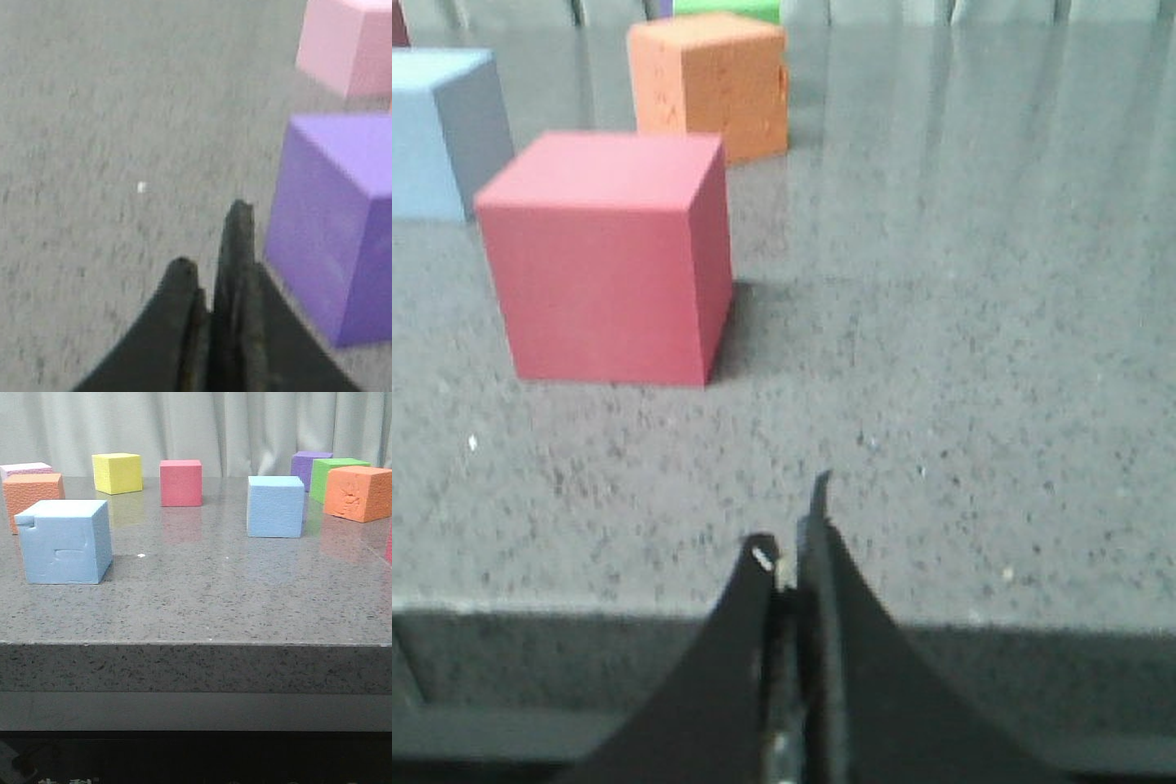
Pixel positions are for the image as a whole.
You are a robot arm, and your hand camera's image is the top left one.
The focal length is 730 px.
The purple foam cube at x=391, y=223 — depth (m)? 0.233 m, roughly.
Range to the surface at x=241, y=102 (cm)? Its depth is about 44.9 cm.
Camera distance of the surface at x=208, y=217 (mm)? Looks like 320 mm.
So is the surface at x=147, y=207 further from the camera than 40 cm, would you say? no
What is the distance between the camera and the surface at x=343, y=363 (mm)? The depth is 246 mm.
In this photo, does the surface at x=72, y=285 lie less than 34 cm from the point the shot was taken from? yes
